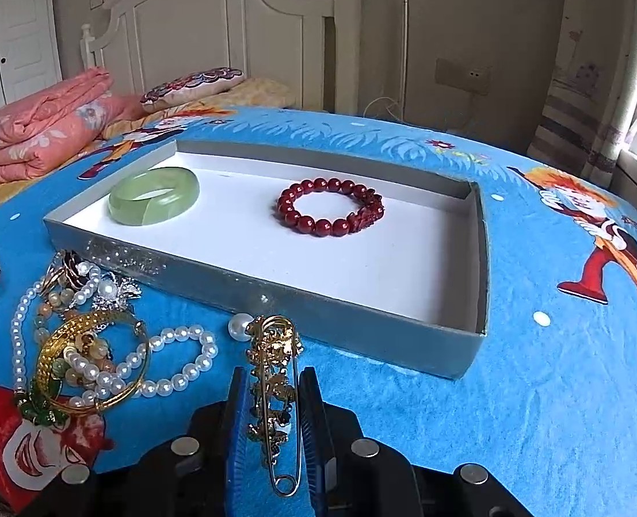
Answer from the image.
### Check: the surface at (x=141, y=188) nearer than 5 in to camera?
No

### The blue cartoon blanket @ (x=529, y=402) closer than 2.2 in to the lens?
No

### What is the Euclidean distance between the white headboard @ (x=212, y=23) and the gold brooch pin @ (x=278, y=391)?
The distance separating the white headboard @ (x=212, y=23) and the gold brooch pin @ (x=278, y=391) is roughly 59.0 in.

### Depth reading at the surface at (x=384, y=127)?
The distance from the camera to the surface at (x=384, y=127) is 19.4 in.

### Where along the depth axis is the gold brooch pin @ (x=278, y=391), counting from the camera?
The gold brooch pin @ (x=278, y=391) appears at a camera distance of 4.6 in.

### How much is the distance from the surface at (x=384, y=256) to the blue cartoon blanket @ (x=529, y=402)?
The straight-line distance between the surface at (x=384, y=256) and the blue cartoon blanket @ (x=529, y=402) is 4.9 in.

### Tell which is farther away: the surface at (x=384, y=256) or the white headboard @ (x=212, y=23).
Between the surface at (x=384, y=256) and the white headboard @ (x=212, y=23), the more distant from the lens is the white headboard @ (x=212, y=23).

